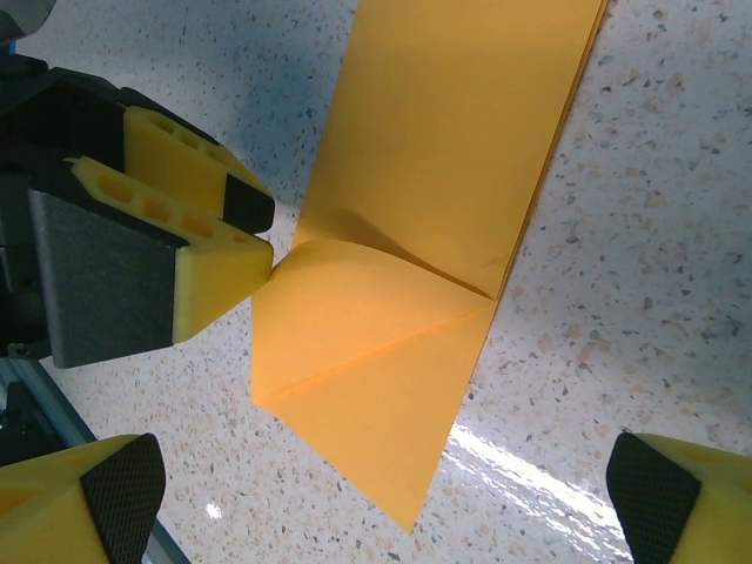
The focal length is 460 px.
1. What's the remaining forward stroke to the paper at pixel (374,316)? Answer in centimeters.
8.4
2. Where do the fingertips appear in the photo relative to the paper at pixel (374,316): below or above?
below
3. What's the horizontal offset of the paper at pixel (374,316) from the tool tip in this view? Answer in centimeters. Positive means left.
0.3
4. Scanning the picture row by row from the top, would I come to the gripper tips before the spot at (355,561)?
yes
